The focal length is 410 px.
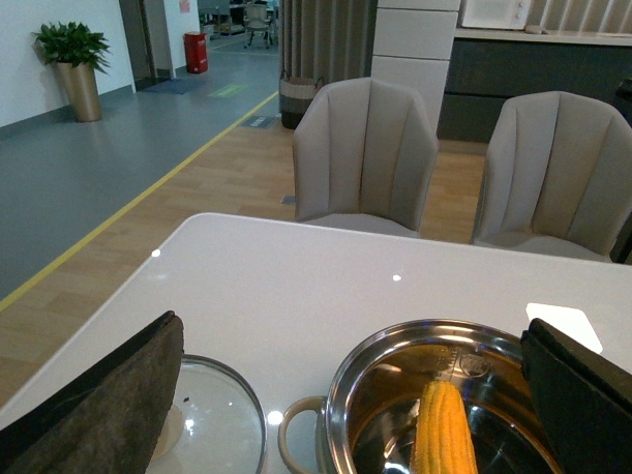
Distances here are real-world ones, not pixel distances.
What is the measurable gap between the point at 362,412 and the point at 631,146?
120.7 cm

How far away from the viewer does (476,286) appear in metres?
0.697

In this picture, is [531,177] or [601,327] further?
[531,177]

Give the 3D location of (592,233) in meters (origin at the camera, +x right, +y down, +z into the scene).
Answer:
(0.868, -0.011, 1.294)

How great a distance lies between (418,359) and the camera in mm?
394

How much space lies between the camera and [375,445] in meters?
0.388

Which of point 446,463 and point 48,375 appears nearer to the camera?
point 446,463

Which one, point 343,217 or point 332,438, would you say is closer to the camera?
point 332,438

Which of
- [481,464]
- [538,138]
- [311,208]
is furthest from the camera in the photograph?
[311,208]

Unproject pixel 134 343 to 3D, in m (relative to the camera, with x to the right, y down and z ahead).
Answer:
(-0.037, 0.022, 0.084)

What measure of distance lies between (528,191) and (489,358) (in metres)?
1.086

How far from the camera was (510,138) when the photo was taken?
1227mm

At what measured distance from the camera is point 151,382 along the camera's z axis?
83 mm

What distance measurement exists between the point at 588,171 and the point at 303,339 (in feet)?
3.695

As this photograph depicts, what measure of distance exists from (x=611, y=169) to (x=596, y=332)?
807 mm

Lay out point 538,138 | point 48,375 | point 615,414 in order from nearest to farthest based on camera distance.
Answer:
1. point 615,414
2. point 48,375
3. point 538,138

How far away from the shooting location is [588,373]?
79 millimetres

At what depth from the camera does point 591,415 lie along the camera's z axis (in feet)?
0.257

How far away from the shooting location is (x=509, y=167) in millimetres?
1256

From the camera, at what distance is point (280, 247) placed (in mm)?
788

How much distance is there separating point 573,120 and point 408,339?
1.151 metres

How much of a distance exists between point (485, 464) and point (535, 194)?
1.142 metres

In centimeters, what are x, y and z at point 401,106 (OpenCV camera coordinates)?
(26.6, -40.6, 128.4)
